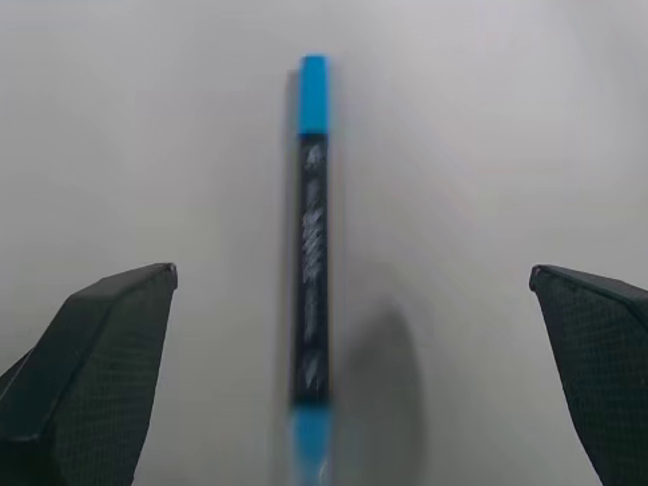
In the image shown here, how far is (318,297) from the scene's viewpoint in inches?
5.40

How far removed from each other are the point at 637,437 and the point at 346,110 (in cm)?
12.4

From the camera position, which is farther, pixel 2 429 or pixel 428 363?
pixel 428 363

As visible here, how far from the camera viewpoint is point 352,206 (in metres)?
0.153

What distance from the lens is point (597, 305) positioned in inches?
3.19

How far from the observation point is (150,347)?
0.284ft

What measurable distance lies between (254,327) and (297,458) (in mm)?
34

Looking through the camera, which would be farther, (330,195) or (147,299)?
(330,195)

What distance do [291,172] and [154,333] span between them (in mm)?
81

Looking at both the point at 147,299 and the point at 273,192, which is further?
the point at 273,192

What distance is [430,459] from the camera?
11.9 cm

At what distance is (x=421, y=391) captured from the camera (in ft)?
0.417

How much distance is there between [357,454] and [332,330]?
3.0cm

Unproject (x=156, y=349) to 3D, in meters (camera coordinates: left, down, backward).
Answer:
(0.029, 0.018, -0.090)

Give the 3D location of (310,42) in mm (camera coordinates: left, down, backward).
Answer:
(5, -70, -182)

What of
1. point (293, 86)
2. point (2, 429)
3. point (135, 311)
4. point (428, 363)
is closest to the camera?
point (2, 429)

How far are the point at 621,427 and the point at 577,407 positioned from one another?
1.2cm

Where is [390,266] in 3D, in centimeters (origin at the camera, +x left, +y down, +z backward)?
(-1.8, 0.6, -14.4)

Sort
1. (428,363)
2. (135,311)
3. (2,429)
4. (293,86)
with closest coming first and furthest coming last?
(2,429) < (135,311) < (428,363) < (293,86)

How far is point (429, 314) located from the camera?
136 mm

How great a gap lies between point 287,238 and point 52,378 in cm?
9.2

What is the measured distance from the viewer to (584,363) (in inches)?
3.32

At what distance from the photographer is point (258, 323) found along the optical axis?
0.136 metres
